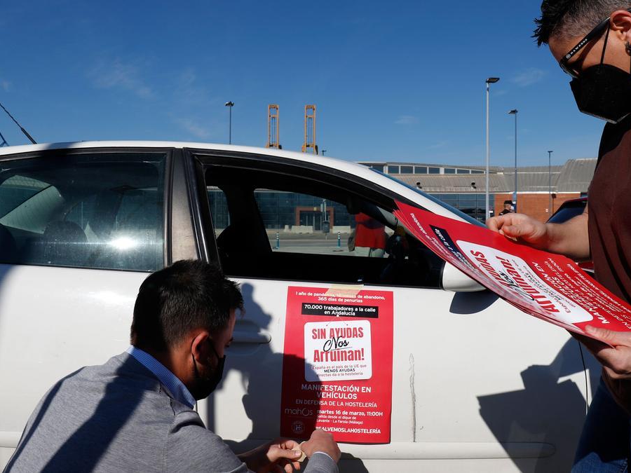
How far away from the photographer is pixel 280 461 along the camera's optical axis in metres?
1.65

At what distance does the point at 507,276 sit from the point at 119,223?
1467 mm

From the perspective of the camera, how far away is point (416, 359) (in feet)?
5.87

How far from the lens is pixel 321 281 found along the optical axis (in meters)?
1.98

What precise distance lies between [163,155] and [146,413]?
1212 millimetres

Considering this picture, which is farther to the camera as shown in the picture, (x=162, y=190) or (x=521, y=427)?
(x=162, y=190)

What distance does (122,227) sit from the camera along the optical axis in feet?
6.81

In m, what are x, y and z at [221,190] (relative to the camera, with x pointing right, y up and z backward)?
(-0.50, 0.25, -2.99)

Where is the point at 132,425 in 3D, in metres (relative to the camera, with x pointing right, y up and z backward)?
(-0.40, -0.41, -1.24)

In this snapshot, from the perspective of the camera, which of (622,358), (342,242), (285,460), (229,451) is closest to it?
(622,358)

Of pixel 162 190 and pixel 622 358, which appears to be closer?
pixel 622 358

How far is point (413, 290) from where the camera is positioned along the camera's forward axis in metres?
1.90

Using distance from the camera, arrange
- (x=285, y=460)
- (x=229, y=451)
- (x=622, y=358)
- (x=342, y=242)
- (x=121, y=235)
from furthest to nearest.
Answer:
1. (x=342, y=242)
2. (x=121, y=235)
3. (x=285, y=460)
4. (x=229, y=451)
5. (x=622, y=358)

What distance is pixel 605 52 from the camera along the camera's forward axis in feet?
4.00

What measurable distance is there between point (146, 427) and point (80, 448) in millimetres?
144

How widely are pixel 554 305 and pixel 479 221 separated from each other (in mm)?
1317

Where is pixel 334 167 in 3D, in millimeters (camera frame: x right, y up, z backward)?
(73, 267, -2145)

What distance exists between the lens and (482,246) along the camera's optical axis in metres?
1.39

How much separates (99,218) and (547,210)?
49.5 meters

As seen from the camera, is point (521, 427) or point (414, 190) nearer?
point (521, 427)

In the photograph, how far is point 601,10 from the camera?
46.7 inches

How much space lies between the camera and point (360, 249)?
287cm

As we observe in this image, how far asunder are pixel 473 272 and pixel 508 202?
15.3 m
